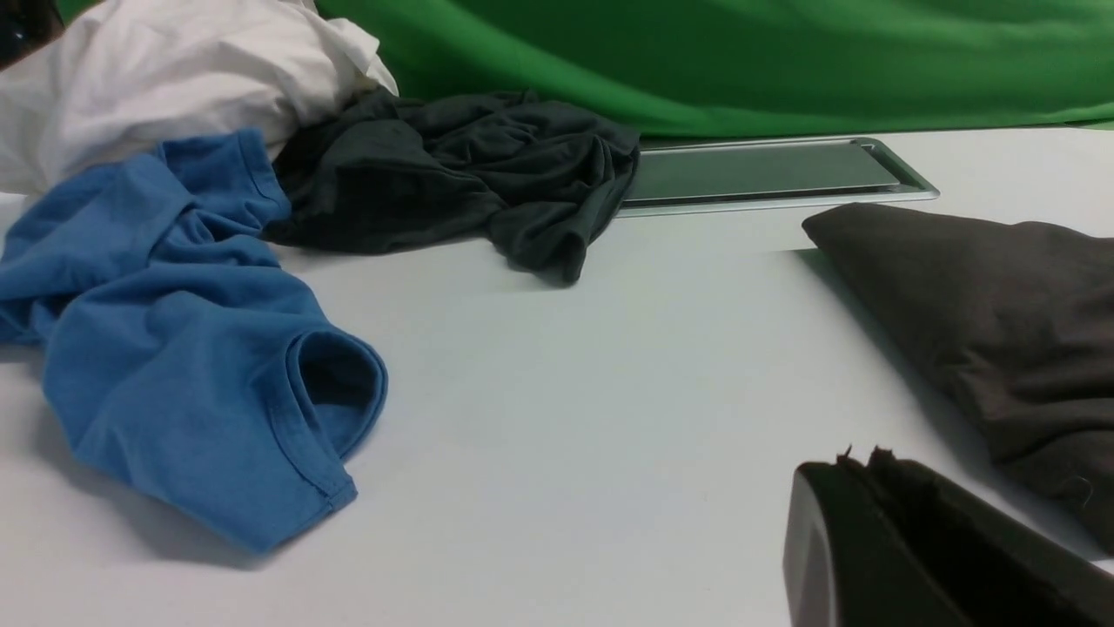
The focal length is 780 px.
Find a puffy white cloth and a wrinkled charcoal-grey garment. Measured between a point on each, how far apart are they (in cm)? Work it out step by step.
Puffy white cloth: pixel (165, 79), depth ≈ 49.4 cm
Wrinkled charcoal-grey garment: pixel (461, 174), depth ≈ 52.3 cm
Offset across the image ≈ 18.9 cm
Depth offset = 52.3 − 49.4 = 2.9 cm
Total distance = √(offset across the image² + depth offset²) = √(18.9² + 2.9²) = 19.1 cm
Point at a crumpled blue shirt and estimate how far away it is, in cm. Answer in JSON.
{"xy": [192, 348], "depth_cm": 33.8}
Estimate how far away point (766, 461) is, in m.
0.344
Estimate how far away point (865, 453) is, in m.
0.346
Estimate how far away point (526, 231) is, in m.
0.512
